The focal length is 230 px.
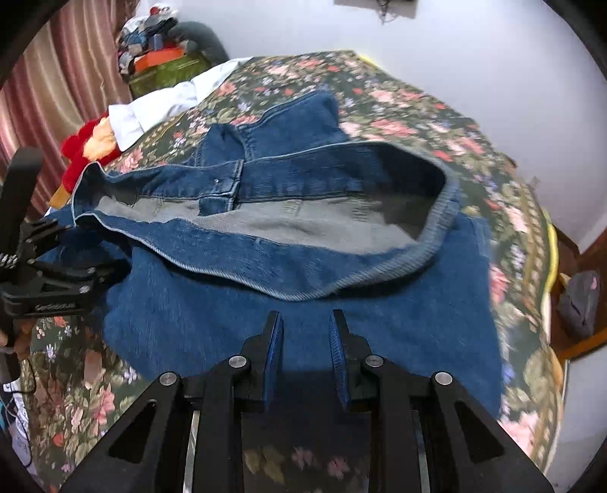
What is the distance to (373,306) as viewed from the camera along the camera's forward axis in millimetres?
129

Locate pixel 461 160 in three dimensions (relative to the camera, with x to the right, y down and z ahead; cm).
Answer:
(22.1, -13.5, 25.6)

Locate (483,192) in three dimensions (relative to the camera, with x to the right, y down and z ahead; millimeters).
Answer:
(227, -80, 225)

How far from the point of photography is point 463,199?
20.0 centimetres

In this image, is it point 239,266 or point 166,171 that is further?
point 166,171

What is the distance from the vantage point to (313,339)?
0.118 meters

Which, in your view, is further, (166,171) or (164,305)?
(166,171)

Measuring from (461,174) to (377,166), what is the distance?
0.509 ft

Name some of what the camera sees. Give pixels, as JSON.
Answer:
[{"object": "white wall", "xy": [474, 57]}, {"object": "striped curtain", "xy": [57, 87]}]

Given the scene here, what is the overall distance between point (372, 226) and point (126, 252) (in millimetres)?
208

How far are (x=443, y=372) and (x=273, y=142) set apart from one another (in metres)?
0.240

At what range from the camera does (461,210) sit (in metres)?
0.193

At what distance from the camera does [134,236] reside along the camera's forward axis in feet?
0.465

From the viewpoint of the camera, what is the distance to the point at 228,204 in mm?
204

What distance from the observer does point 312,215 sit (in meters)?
0.182

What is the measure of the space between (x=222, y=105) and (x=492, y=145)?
0.562 metres

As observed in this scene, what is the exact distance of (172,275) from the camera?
0.138 metres

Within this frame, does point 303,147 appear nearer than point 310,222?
No
